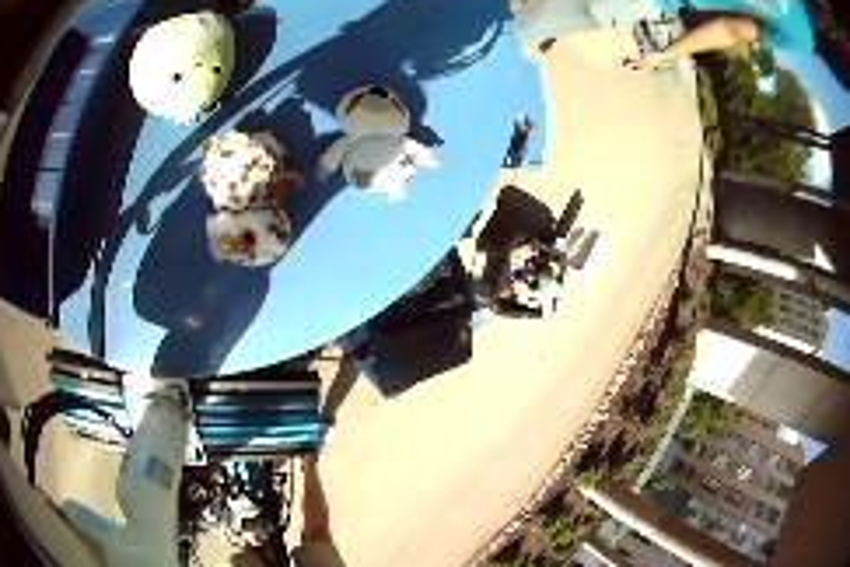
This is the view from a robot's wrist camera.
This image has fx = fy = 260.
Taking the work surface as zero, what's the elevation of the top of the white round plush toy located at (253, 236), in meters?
Its top is 0.076m up.
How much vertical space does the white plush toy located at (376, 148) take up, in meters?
It stands 0.072m high.
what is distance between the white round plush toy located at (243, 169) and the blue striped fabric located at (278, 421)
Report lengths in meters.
Roughly 0.414m.
